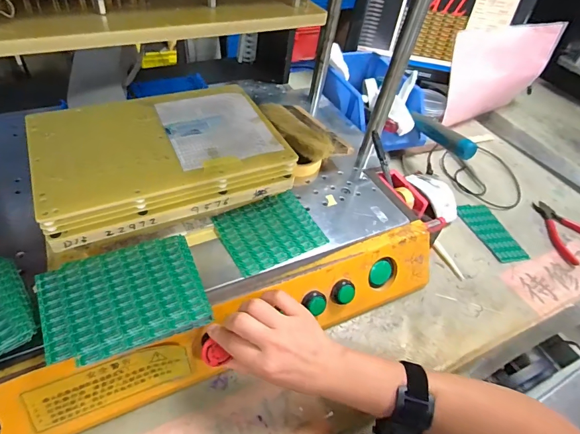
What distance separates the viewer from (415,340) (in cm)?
50.4

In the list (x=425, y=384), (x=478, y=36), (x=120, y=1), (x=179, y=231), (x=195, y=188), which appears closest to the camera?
(x=120, y=1)

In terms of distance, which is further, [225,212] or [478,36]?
[478,36]

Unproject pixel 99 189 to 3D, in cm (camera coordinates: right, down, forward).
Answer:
(-20.6, -3.0, 38.3)

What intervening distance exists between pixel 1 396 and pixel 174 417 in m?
0.169

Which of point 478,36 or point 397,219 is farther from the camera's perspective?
point 478,36

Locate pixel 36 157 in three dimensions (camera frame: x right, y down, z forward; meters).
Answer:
(-0.288, -0.068, 0.397)

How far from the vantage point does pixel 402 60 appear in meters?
0.524

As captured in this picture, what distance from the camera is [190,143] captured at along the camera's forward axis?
0.448 meters

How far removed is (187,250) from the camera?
403mm

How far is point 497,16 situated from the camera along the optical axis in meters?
0.810

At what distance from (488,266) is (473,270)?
0.029 metres

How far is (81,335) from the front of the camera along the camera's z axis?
1.044 ft

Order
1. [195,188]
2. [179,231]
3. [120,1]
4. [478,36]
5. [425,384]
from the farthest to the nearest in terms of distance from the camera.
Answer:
[478,36]
[179,231]
[195,188]
[425,384]
[120,1]

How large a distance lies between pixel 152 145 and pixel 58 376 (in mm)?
265

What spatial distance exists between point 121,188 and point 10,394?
22.0 centimetres

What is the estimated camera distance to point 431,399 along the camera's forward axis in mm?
365

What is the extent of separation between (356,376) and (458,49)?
692 millimetres

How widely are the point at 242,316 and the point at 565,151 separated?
0.882m

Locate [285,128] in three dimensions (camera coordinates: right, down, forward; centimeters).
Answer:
(-0.9, -14.0, 58.4)

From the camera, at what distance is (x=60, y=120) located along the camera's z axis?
17.61 inches

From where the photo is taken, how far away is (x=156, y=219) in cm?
41.3

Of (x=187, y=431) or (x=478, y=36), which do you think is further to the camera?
(x=478, y=36)
